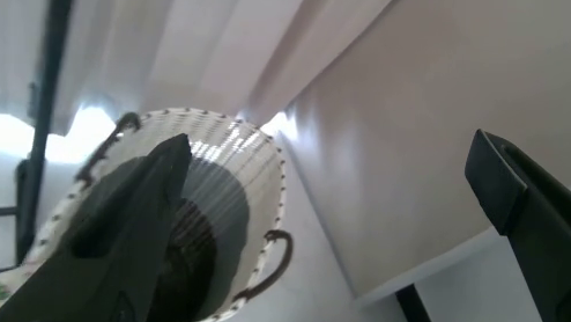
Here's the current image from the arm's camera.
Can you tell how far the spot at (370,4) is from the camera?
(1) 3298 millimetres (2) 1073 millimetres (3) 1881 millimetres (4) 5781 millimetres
2
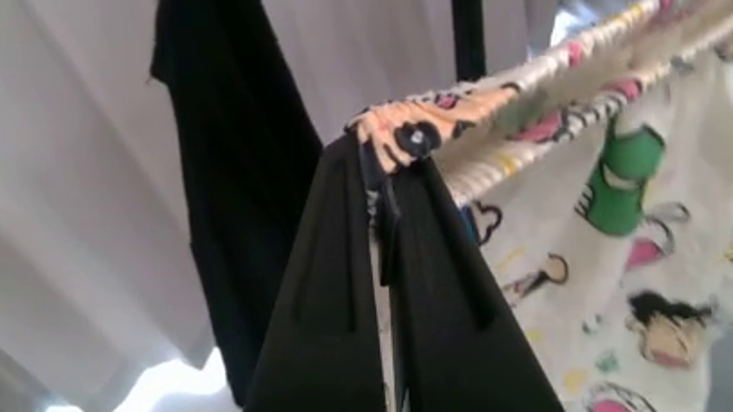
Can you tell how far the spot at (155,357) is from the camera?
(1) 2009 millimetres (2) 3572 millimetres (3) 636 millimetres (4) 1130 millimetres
4
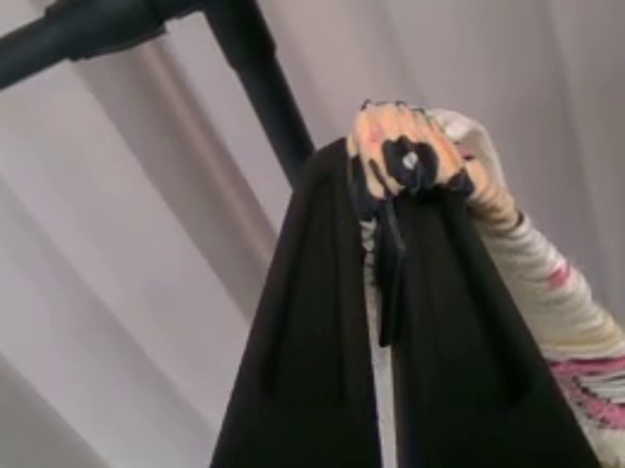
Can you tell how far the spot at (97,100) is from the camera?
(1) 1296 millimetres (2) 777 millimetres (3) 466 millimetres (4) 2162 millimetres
2
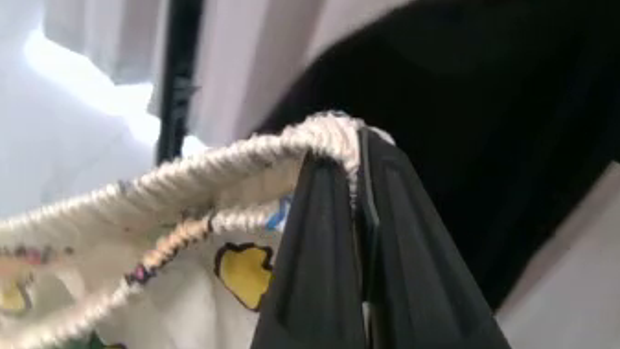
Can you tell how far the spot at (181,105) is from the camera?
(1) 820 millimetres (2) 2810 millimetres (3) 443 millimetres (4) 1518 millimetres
1
